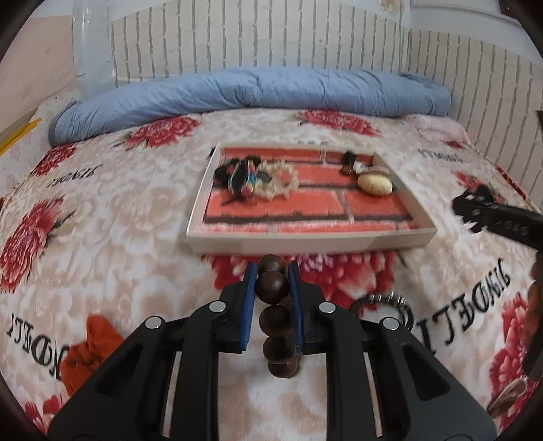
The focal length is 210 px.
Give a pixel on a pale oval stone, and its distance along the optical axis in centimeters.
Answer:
(375, 185), 30.2 centimeters

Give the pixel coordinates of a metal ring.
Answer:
(380, 299)

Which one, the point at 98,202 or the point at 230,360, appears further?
the point at 98,202

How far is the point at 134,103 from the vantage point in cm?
57.6

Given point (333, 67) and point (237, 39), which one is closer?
point (237, 39)

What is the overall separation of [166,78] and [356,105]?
84.4cm

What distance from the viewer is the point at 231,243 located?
0.704ft

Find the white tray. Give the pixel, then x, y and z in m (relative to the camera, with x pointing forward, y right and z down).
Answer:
(305,239), at (0.215, 0.036, 0.024)

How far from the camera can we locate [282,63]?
928 millimetres

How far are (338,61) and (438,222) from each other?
3.726ft

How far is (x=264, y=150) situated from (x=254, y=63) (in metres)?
0.87

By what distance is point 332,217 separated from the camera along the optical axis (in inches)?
11.19

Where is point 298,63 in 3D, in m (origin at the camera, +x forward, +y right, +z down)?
(0.936, 0.150, -0.851)

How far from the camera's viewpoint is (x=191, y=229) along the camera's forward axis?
0.22m

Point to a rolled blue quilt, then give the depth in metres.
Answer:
(251, 92), 0.652 metres

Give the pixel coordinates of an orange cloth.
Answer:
(88,353)

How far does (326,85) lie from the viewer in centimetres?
68.4

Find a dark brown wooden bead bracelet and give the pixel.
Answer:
(277, 322)

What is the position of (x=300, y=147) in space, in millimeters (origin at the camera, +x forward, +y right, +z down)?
(395, 56, -134)

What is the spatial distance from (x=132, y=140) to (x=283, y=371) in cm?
68.3

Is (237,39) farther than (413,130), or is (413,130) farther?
(237,39)

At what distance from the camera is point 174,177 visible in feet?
1.15

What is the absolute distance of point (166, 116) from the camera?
2.076 ft
